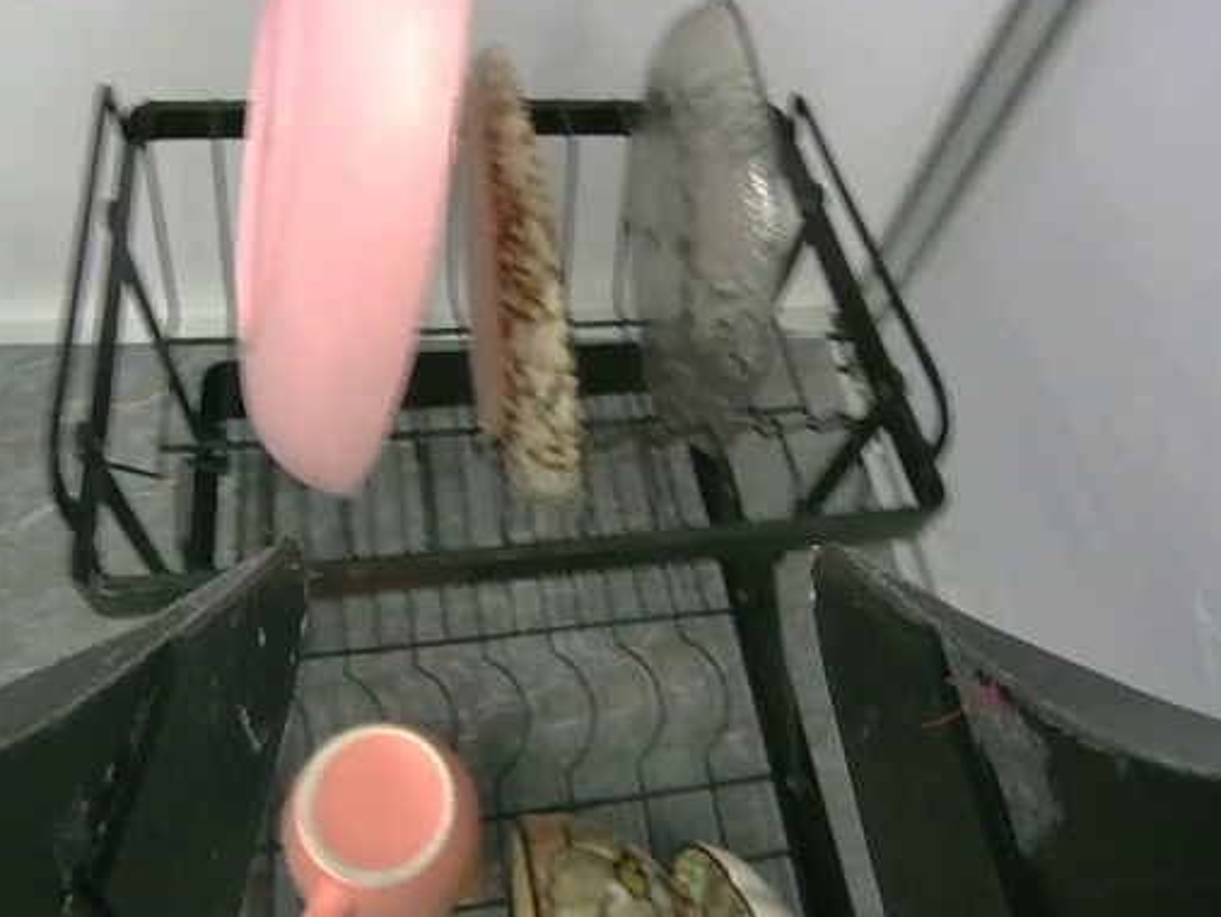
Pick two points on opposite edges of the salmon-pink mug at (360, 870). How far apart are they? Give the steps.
Physical span ≈ 7.0 cm
Edge pixels: (288, 864), (471, 880)
Span in the image = √((471 - 288)² + (880 - 864)²) = 184 px
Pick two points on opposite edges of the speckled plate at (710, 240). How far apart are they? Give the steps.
Physical span ≈ 13.4 cm
Edge pixels: (680, 17), (733, 436)
Span in the image = √((733 - 680)² + (436 - 17)²) = 422 px
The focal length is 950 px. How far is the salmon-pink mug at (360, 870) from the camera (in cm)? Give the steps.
Depth = focal length × physical span / span in the image = 950 × 7.0 / 184 = 36.1 cm
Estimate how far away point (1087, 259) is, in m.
0.485
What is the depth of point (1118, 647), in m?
0.470
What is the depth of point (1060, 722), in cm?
7.9
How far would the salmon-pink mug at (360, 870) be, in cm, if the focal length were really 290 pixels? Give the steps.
Depth = focal length × physical span / span in the image = 290 × 7.0 / 184 = 11.0 cm
